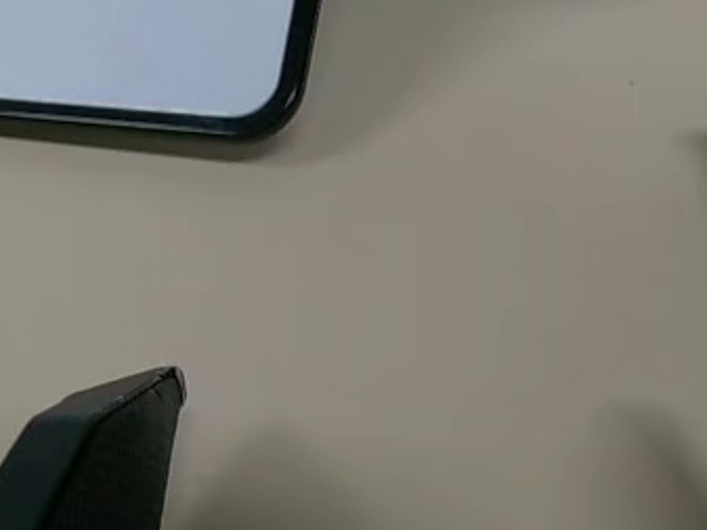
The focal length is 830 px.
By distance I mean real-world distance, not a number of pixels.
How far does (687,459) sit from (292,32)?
115mm

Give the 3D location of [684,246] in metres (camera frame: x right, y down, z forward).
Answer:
(0.064, -0.004, 0.159)

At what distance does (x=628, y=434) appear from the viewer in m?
0.122

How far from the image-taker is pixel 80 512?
0.227 ft

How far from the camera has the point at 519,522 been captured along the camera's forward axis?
113 mm

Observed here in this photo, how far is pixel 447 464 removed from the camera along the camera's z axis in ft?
0.394

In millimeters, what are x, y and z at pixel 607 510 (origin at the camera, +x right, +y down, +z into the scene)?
(35, 34, 113)

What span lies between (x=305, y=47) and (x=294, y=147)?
0.070ft

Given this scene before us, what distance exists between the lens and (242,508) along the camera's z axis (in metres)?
0.112

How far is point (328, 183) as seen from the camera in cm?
17.4

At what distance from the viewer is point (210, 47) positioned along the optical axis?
0.176m

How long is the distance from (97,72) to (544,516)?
0.128 meters

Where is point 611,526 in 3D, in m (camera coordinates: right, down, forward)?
(0.035, 0.036, 0.110)

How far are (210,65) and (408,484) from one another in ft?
0.328

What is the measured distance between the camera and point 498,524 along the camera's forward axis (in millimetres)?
113

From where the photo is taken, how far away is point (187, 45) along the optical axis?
0.579 ft
